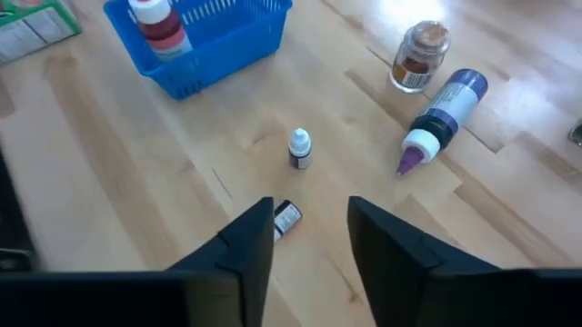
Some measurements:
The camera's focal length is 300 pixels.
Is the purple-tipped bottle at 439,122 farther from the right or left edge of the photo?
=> Left
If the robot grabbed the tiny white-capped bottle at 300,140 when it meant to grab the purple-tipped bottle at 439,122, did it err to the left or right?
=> Left
